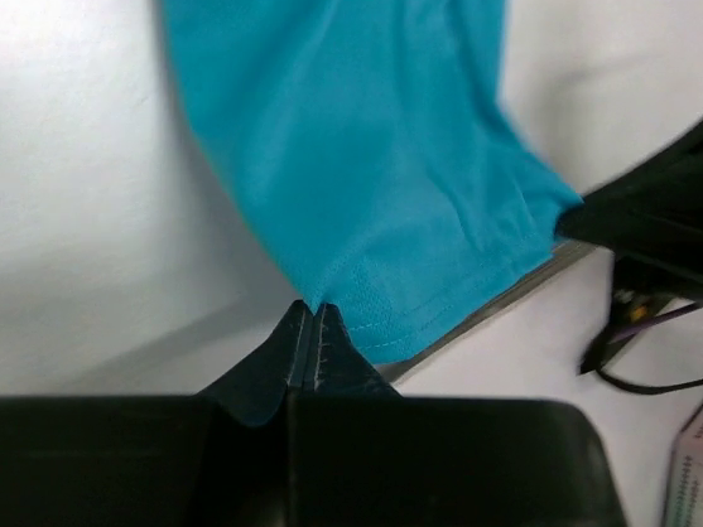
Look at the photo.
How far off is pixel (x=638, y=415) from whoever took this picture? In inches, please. Around 22.8 inches.
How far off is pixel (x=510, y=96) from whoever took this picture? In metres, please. It's about 0.301 metres away.
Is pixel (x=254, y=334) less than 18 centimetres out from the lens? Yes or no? No
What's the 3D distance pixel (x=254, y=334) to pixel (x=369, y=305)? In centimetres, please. Best guess: 5.4 centimetres.
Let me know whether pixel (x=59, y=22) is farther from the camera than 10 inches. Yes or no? No
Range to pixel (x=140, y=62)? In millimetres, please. That's 166 millimetres.
